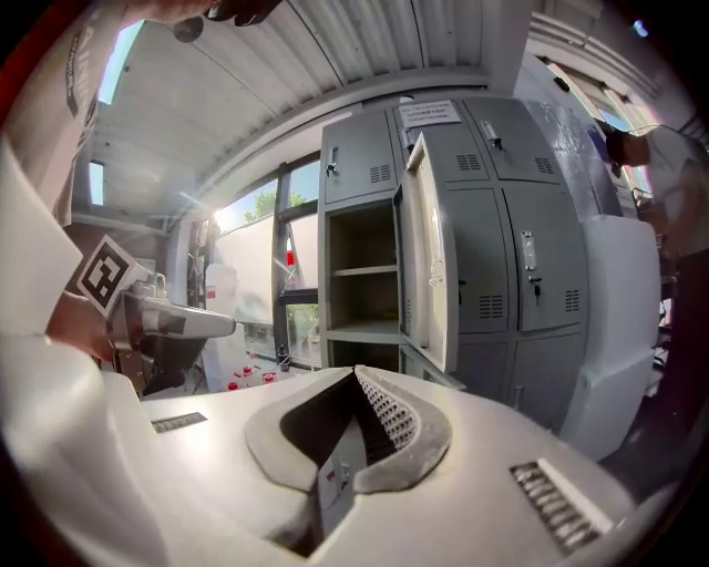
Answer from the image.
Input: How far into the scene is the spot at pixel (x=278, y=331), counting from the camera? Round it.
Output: 148 cm.
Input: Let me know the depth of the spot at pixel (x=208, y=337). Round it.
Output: 15 cm.
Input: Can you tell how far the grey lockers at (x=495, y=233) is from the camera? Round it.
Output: 38 cm.
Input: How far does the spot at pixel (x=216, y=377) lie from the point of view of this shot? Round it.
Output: 100 cm.
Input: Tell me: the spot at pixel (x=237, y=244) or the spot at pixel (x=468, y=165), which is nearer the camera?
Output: The spot at pixel (x=468, y=165).
